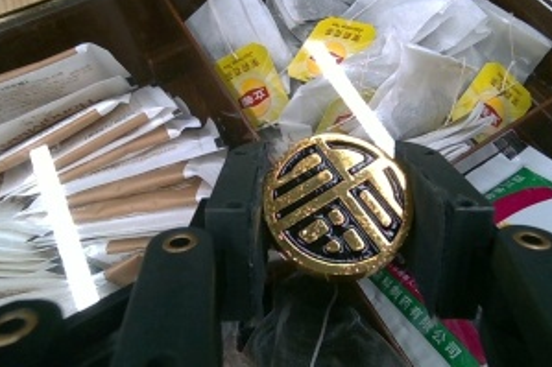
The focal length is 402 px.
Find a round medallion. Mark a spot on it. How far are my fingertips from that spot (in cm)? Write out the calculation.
Where the fingertips would meet: pixel (328, 176), depth ≈ 11.2 cm
Round medallion: pixel (336, 205), depth ≈ 8.8 cm
Forward = object depth − fingertip depth = 8.8 − 11.2 = -2.4 cm
Right of the fingertips ≈ 0.0 cm
Down from the fingertips ≈ 0.5 cm
Distance = √(forward² + right² + down²) = √((-2.4)² + 0.0² + 0.5²) = 2.5 cm
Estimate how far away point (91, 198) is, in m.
0.130
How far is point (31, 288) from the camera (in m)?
0.107
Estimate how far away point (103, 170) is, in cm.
14.1
